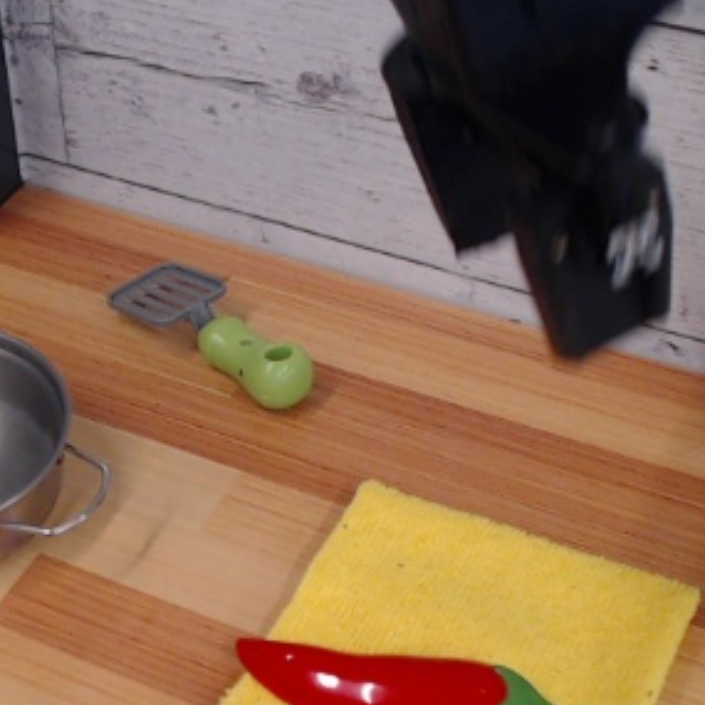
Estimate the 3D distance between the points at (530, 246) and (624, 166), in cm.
2.3
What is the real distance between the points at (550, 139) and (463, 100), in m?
0.030
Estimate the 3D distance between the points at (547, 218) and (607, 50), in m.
0.035
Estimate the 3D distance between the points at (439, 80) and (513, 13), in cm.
2.2
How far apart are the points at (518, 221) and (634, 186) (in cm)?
2.3
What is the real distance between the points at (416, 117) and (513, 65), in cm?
4.9
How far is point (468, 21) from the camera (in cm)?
28.6
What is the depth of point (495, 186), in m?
0.361
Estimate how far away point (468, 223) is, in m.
0.365
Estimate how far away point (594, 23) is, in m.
0.295
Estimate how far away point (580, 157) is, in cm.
27.3
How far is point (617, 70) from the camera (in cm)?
28.6
